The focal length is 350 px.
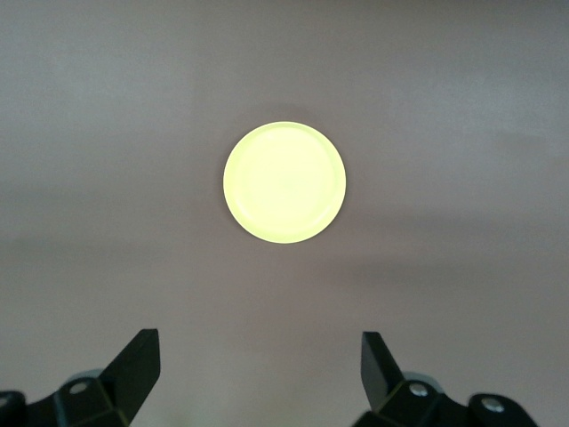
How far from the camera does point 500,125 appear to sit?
0.528 metres

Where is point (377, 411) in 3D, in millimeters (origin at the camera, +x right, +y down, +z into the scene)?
(25, 54, 94)

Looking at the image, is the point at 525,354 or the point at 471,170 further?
the point at 525,354

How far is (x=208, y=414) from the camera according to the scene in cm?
62.2

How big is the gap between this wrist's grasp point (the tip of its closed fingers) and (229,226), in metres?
0.396

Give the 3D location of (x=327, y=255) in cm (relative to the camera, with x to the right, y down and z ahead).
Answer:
(6.7, 6.7, 56.4)

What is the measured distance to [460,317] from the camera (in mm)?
592

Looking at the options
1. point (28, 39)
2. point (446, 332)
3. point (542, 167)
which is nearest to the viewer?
point (28, 39)

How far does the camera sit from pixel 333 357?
1.978ft

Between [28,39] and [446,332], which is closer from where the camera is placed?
[28,39]

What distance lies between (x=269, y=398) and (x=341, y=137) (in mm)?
474

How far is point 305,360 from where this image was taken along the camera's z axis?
0.603 metres

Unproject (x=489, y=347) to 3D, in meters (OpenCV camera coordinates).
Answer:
(0.359, 0.235, 0.605)

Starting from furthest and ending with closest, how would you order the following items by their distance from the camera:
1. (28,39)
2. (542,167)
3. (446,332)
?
1. (446,332)
2. (542,167)
3. (28,39)

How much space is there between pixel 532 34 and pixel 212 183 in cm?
52.4

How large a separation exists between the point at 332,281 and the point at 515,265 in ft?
1.016

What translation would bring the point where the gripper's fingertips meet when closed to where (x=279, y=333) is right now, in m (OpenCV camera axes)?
(-0.001, 0.143, 0.427)

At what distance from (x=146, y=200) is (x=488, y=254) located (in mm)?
565

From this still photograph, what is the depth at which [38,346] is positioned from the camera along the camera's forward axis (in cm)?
58.3

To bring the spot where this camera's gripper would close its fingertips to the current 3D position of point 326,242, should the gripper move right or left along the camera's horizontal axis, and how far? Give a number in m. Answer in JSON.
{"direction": "right", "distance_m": 0.076}

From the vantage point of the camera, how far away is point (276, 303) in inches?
22.81

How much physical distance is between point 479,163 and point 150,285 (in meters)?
0.565

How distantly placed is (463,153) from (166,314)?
0.549 metres

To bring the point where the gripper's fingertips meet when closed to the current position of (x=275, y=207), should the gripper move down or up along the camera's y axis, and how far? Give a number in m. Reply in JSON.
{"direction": "up", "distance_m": 0.071}

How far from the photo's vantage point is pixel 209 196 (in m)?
0.538

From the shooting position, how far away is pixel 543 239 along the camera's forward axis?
0.568 m
